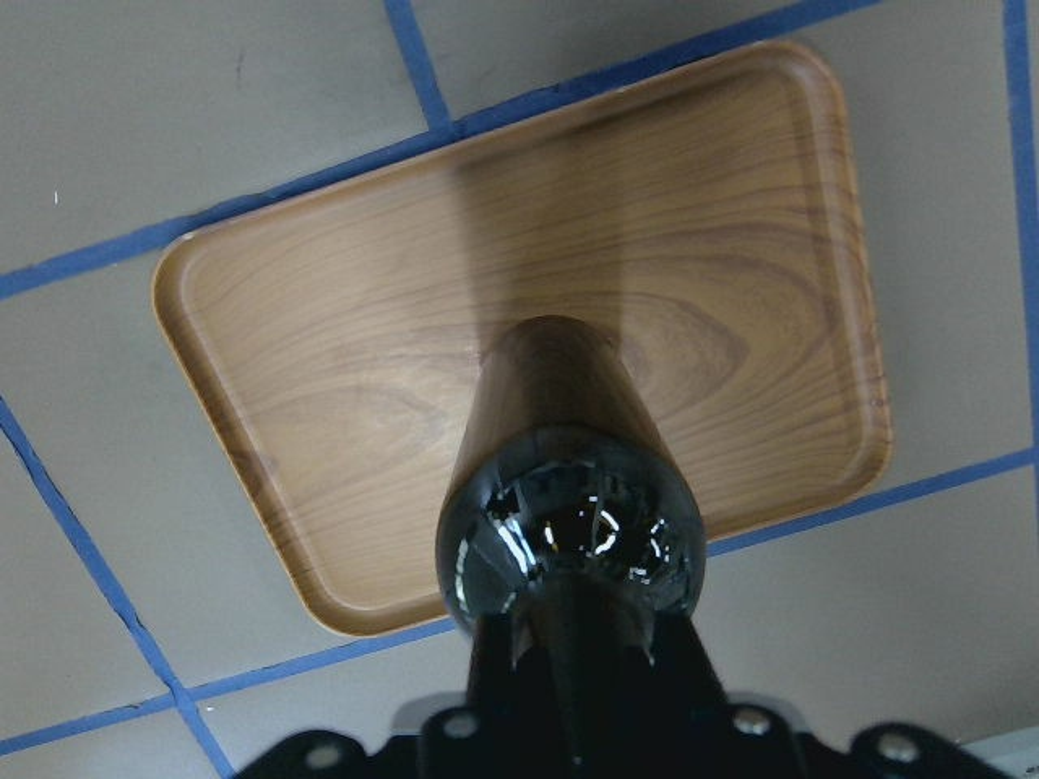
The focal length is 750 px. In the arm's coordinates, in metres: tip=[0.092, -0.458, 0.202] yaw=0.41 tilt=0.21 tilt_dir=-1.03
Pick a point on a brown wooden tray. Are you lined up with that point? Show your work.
Brown wooden tray: pixel (676, 210)
Going straight down, the gripper lands at: (538, 372)
Offset right in the picture ≈ 0.062 m
Offset up in the picture ≈ 0.075 m
Picture right, in the arm's axes = (cos(yaw), sin(yaw)) = (cos(0.41), sin(0.41)) = (0.917, 0.399)
Picture up, in the arm's axes = (-sin(yaw), cos(yaw)) = (-0.399, 0.917)
Move = offset right × picture right + offset up × picture up = 0.062 × (0.917, 0.399) + 0.075 × (-0.399, 0.917) = (0.027, 0.094) m
Goal = tip + move = (0.092, -0.458) + (0.027, 0.094) = (0.119, -0.364) m
Distance to move = √(0.027² + 0.094²) = 0.098 m
Lined up (within 0.02 m)? 0.098 ≥ 0.02, so no
